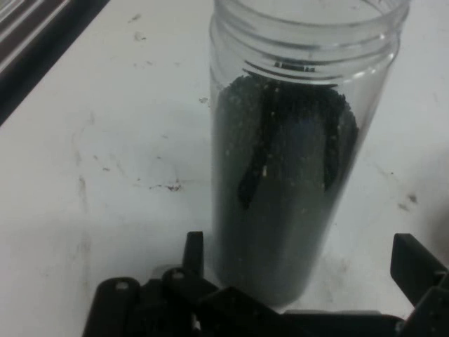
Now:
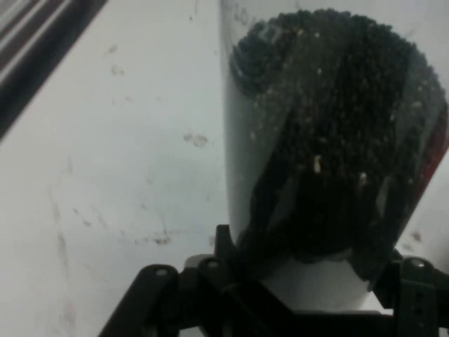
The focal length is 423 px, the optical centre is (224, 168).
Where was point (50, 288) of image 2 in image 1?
[70, 221]
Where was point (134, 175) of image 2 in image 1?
[151, 130]
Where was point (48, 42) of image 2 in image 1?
[74, 13]
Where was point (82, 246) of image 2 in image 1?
[100, 188]
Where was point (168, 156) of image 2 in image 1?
[183, 115]
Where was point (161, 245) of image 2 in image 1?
[173, 191]
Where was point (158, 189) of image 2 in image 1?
[173, 144]
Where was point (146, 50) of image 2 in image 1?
[168, 20]
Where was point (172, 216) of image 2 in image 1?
[184, 168]
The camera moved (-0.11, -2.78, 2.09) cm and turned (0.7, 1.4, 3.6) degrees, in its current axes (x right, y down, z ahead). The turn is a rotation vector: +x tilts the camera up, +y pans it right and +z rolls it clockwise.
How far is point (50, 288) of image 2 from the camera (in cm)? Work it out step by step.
Match in image 1: (70, 221)
Lens distortion: small
Without the rotation = (70, 221) rotated by (-0.7, -1.4, -3.6) degrees = (62, 237)
Shift in y = 237 - 288 = -51 px
Pixels from centre = 237 - 168 = 69 px
Depth = (focal length * move down - pixels from centre * move ahead) / shift = (423 * (-2.78) - 69 * 2.09) / (-51) = (-1175.94 - 144.21) / (-51) = -1320.15 / (-51) = 25.9 cm
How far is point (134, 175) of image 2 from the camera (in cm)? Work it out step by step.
Match in image 1: (151, 130)
Lens distortion: small
Without the rotation = (151, 130) rotated by (-0.7, -1.4, -3.6) degrees = (138, 140)
Shift in y = 140 - 175 = -35 px
Pixels from centre = 140 - 168 = -28 px
Depth = (focal length * move down - pixels from centre * move ahead) / shift = (423 * (-2.78) - (-28) * 2.09) / (-35) = (-1175.94 - (-58.52)) / (-35) = -1117.42 / (-35) = 31.9 cm
